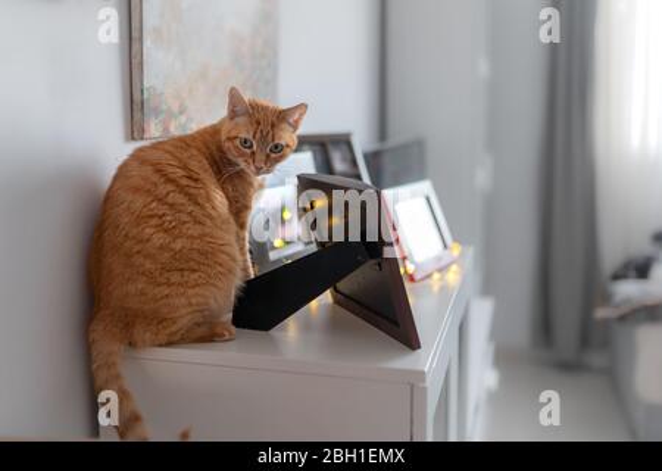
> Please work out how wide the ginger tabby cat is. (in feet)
0.8
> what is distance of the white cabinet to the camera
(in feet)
5.1
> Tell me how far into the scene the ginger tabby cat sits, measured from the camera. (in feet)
5.3
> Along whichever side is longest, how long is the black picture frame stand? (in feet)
0.8
